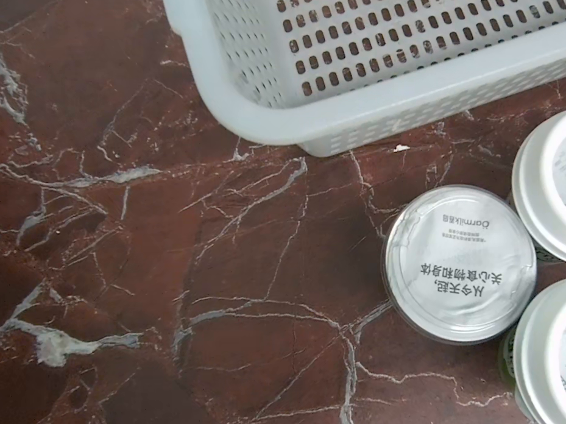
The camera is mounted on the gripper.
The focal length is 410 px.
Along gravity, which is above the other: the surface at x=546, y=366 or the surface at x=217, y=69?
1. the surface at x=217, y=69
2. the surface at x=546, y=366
1
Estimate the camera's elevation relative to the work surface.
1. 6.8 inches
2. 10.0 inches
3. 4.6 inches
2
